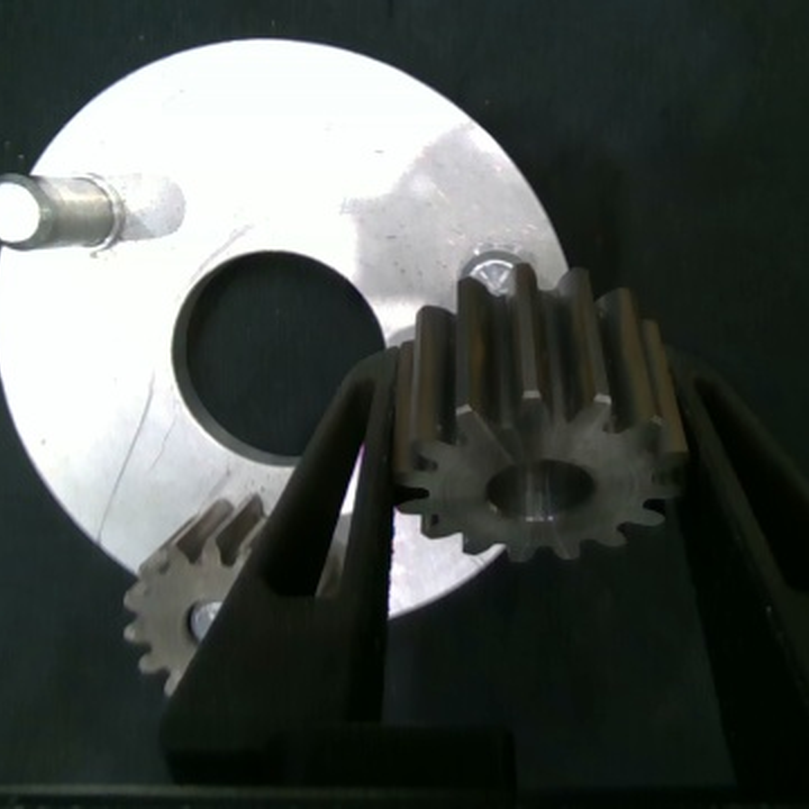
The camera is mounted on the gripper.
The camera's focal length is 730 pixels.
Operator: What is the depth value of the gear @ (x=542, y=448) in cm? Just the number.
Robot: 9.5
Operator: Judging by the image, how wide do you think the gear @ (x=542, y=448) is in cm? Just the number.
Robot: 3.7
